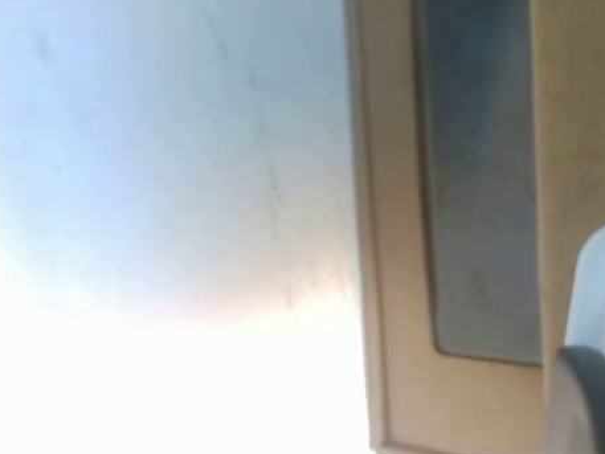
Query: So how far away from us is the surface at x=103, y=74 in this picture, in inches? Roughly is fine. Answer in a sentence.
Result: It's roughly 9 inches from the lens.
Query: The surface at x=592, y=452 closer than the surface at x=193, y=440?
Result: Yes
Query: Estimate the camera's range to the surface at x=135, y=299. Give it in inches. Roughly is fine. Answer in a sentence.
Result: The camera is 10 inches from the surface at x=135, y=299.
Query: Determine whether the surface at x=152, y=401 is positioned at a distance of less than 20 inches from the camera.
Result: Yes
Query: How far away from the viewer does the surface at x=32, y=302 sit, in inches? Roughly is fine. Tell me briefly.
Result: Maybe 9 inches.
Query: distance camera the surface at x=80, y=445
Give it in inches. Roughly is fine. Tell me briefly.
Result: Somewhere near 9 inches.
